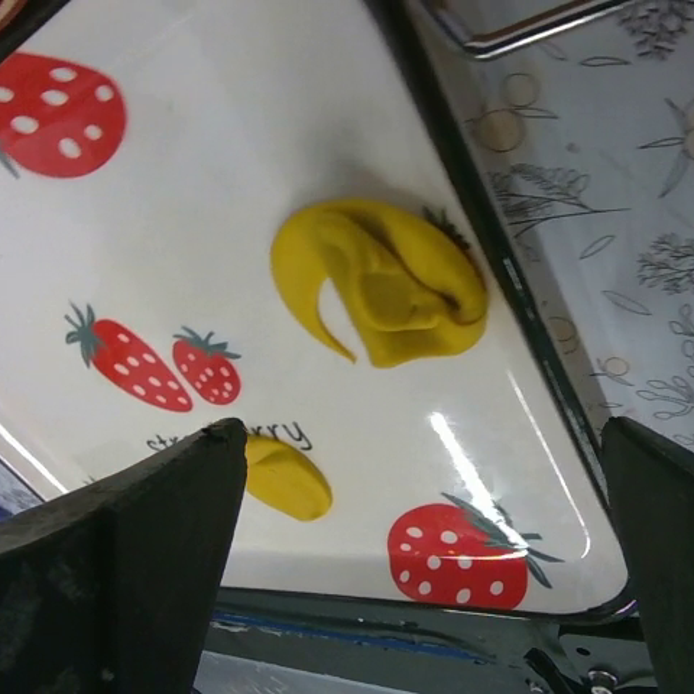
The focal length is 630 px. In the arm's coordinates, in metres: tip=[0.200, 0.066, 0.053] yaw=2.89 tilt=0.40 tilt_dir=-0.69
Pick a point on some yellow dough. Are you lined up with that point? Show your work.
Yellow dough: at (354, 242)
Where the gripper would land: (468, 342)
Gap right in the image ~ -0.031 m
Gap up in the image ~ 0.027 m
Image right, in the arm's axes = (cos(yaw), sin(yaw)) = (cos(2.89), sin(2.89)) = (-0.969, 0.249)
Image up, in the arm's axes = (-sin(yaw), cos(yaw)) = (-0.249, -0.969)
Move = gap right * image right + gap up * image up = -0.031 * (-0.969, 0.249) + 0.027 * (-0.249, -0.969) = (0.023, -0.034) m
New position = tip + move = (0.200, 0.066) + (0.023, -0.034) = (0.223, 0.032) m
Length of the move = sqrt(0.023**2 + (-0.034)**2) = 0.041 m
Lined up (within 0.02 m)? 0.041 >= 0.02, so no
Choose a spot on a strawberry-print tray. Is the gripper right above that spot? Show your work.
Strawberry-print tray: at (39, 259)
Where the gripper would land: (468, 342)
Gap right in the image ~ -0.185 m
Gap up in the image ~ -0.021 m, after correcting for the viewing angle (in raw pixels, the point is above the landing spot)
Image right, in the arm's axes = (cos(yaw), sin(yaw)) = (cos(2.89), sin(2.89)) = (-0.969, 0.249)
Image up, in the arm's axes = (-sin(yaw), cos(yaw)) = (-0.249, -0.969)
Move = gap right * image right + gap up * image up = -0.185 * (-0.969, 0.249) + (-0.021) * (-0.249, -0.969) = (0.184, -0.026) m
New position = tip + move = (0.200, 0.066) + (0.184, -0.026) = (0.384, 0.040) m
Length of the move = sqrt(0.184**2 + (-0.026)**2) = 0.186 m
Lined up (within 0.02 m)? 0.186 >= 0.02, so no
